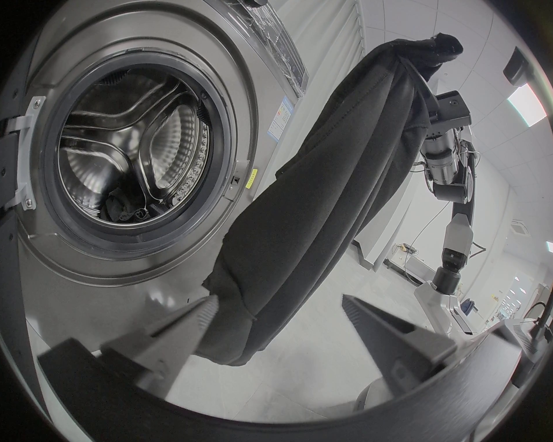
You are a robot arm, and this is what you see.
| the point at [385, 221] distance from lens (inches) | 65 |
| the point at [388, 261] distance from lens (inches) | 83 |
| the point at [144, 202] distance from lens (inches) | 16 |
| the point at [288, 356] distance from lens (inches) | 17 |
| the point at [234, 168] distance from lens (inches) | 13 |
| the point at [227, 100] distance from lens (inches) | 9 |
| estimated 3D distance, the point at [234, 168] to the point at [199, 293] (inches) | 16 |
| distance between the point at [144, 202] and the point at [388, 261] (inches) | 116 |
